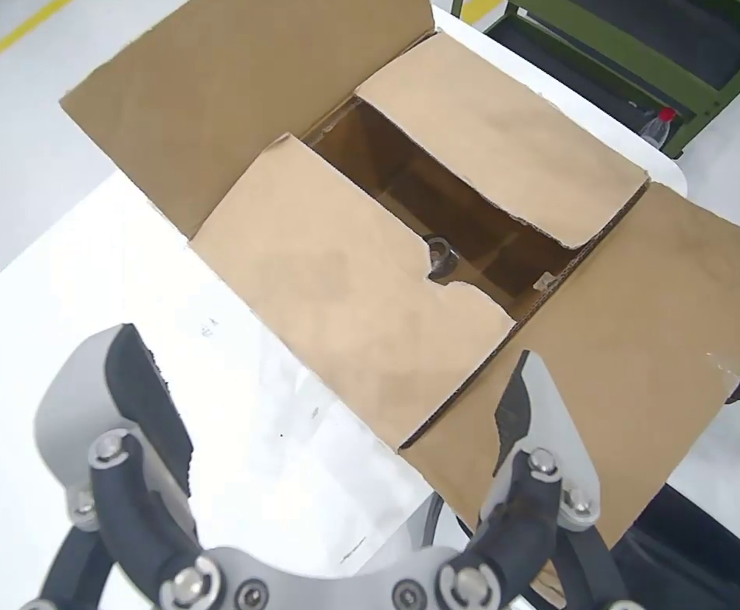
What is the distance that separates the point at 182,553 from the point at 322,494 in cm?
36.1

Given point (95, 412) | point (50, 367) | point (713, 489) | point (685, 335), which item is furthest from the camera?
point (713, 489)

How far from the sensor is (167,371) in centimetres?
41.7

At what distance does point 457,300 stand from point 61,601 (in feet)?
0.82

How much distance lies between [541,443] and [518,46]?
1504 mm

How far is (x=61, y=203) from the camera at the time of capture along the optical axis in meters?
1.18

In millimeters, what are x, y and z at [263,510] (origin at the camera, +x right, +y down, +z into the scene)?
(-115, 222, 373)

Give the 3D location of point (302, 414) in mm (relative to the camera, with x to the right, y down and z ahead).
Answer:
(-76, 124, 408)

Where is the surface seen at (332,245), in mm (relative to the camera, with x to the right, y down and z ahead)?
(-29, -45, 290)

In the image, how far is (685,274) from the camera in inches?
10.81

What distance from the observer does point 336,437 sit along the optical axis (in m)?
0.40

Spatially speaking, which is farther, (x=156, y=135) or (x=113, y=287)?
(x=113, y=287)

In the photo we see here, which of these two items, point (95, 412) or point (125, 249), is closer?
point (95, 412)

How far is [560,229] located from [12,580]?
653 millimetres

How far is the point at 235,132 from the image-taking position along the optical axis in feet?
0.95

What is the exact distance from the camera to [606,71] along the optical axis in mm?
1165

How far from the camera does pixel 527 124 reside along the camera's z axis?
0.33m

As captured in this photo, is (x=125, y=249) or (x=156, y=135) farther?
(x=125, y=249)

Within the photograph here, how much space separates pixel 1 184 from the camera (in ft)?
3.92

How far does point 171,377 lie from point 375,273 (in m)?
0.29

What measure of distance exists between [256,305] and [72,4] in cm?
220.9

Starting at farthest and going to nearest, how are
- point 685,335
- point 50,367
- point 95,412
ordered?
point 50,367, point 685,335, point 95,412

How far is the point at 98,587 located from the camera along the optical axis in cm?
6.7
